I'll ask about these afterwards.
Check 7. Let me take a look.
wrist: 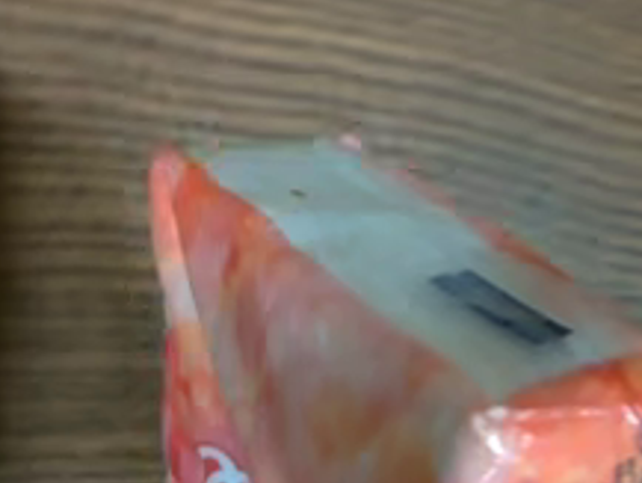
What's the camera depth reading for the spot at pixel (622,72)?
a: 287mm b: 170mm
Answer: b
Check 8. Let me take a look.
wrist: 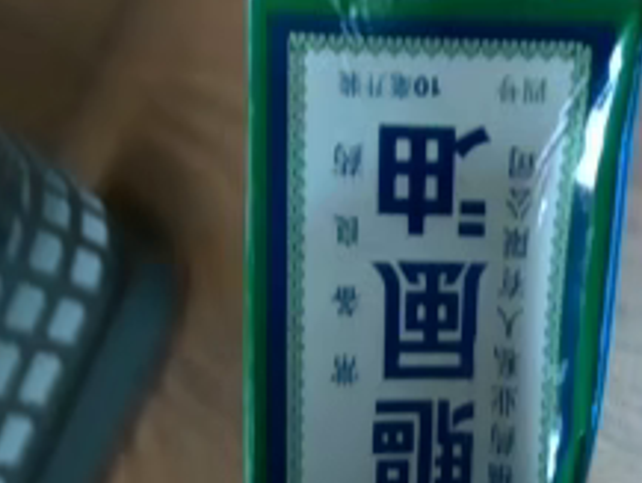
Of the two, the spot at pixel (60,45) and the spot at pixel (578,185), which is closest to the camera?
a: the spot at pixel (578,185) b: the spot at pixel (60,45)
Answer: a
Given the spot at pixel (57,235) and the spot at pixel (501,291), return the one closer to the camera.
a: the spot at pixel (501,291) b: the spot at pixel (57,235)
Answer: a
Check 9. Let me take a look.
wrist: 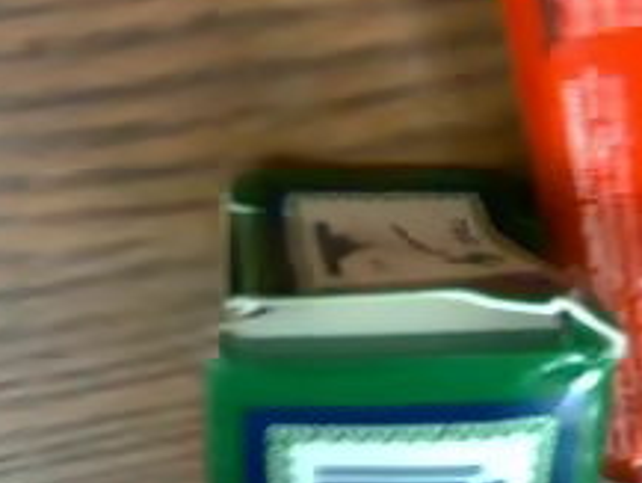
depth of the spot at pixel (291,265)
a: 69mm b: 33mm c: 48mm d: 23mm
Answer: a
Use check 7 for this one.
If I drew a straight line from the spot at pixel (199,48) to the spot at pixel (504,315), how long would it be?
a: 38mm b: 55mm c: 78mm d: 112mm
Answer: c
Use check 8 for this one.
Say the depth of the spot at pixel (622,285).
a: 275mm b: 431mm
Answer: a
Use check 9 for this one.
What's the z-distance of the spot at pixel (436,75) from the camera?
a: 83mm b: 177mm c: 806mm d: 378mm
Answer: a
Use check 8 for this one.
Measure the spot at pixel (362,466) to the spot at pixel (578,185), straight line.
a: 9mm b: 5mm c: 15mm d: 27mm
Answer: d
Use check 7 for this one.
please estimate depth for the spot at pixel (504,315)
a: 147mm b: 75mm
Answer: b
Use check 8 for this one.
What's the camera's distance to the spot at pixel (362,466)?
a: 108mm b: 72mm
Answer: b
